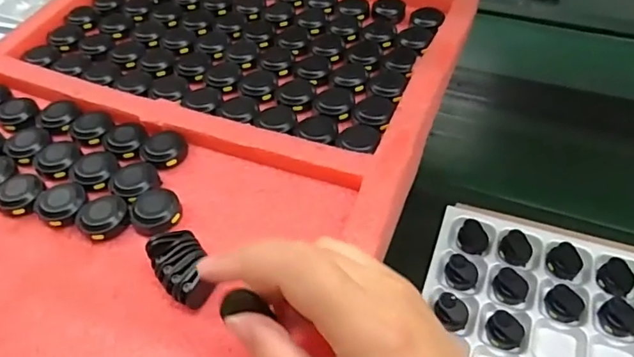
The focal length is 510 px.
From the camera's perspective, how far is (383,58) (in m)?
0.401

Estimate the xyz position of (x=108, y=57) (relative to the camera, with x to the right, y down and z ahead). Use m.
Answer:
(-0.173, -0.100, 0.425)

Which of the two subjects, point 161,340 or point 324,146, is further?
point 324,146

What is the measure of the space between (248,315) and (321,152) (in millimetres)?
142

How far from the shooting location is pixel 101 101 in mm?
376

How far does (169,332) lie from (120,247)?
69 mm

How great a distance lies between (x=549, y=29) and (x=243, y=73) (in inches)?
28.13

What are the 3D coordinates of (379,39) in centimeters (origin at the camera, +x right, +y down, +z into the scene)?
(5.1, -11.4, 42.2)

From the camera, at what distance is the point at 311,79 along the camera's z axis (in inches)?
15.53

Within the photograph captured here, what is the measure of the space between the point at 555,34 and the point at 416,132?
0.707 metres

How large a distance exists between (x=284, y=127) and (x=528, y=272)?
0.279 m

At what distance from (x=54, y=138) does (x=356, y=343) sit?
0.286 meters

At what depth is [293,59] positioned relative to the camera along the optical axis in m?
0.412

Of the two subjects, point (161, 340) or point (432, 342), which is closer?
point (432, 342)

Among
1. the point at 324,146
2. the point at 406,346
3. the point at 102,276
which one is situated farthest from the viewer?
the point at 324,146

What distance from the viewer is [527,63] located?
0.986 metres

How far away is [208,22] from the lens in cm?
45.6

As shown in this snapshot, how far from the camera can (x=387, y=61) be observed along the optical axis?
15.68 inches

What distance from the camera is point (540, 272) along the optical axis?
0.478 meters

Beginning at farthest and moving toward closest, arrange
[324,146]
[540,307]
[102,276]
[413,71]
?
[540,307] → [413,71] → [324,146] → [102,276]

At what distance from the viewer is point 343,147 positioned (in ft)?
1.100

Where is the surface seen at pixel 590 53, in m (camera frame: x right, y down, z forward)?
(0.451, -0.206, 0.845)

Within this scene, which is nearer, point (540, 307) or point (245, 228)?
point (245, 228)
